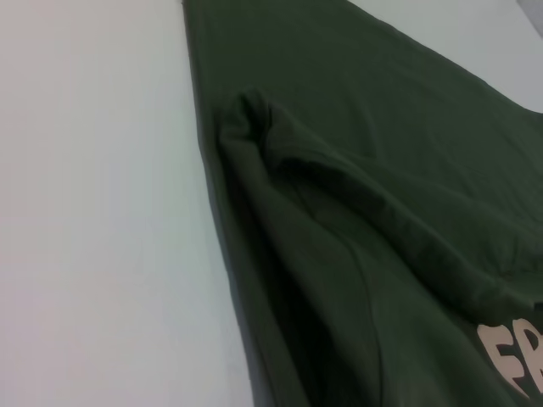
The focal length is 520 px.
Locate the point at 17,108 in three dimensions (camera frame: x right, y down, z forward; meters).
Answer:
(-0.097, -0.039, 0.204)

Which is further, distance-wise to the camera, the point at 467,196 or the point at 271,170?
the point at 467,196

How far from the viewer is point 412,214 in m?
0.310

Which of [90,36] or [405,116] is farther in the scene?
[405,116]

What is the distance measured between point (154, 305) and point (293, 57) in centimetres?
23.4

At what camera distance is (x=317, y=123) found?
0.332 m

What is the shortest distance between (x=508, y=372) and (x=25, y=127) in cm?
28.3

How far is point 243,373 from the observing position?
197 millimetres

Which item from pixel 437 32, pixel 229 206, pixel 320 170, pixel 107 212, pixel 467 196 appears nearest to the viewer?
pixel 107 212

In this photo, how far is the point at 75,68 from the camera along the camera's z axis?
0.234 metres

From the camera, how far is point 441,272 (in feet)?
1.017

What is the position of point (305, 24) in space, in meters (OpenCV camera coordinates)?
(0.031, -0.143, 0.406)

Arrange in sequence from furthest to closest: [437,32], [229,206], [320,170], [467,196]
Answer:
[437,32] → [467,196] → [320,170] → [229,206]

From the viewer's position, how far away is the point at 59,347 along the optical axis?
163mm

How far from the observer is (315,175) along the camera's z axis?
0.291 m

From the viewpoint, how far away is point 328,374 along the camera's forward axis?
0.220 metres

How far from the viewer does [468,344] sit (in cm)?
28.5

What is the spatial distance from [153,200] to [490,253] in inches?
10.06

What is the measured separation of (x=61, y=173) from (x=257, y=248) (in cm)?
9.0

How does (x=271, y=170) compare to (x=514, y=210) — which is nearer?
(x=271, y=170)

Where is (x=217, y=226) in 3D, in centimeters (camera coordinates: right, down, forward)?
(-2.2, 0.9, 23.1)

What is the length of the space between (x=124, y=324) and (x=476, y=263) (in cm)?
25.4

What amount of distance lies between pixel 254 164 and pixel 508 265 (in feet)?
0.721
